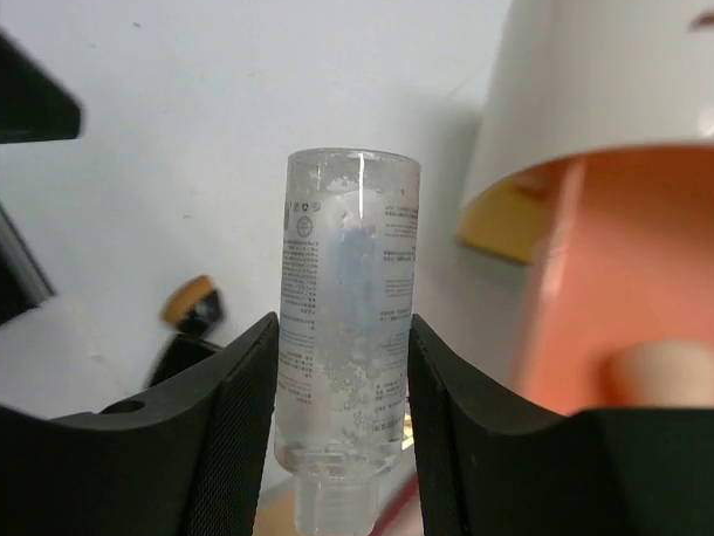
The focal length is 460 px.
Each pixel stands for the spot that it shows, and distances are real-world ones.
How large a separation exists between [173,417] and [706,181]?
250 millimetres

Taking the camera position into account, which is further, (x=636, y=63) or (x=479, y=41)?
(x=479, y=41)

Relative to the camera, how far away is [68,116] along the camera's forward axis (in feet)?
0.502

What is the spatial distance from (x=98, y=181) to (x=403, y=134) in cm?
26.6

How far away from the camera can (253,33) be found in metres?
0.428

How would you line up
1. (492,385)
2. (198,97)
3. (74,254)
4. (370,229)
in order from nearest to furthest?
(492,385), (370,229), (74,254), (198,97)

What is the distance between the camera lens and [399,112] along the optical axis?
1.385ft

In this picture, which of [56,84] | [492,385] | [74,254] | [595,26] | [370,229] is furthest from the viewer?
[74,254]

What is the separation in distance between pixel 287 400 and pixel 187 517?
59mm

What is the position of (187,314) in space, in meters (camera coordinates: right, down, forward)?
(-0.128, 0.035, 0.347)

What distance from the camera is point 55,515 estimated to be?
0.152 feet

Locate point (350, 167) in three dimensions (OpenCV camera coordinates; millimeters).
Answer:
(-2, -26, 119)

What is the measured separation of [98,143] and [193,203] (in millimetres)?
99

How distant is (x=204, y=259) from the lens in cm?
38.0

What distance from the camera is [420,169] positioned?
0.410 metres

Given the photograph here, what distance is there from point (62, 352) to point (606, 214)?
1.261 ft

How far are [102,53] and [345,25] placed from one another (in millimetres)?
223

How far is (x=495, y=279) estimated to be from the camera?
39.5 cm

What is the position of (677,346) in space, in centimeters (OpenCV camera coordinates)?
(13.3, 3.3, 18.6)

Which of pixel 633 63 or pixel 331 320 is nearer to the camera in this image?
pixel 331 320

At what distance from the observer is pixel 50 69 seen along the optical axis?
1.330ft

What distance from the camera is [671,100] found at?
168 mm

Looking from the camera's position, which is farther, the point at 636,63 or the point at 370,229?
the point at 636,63
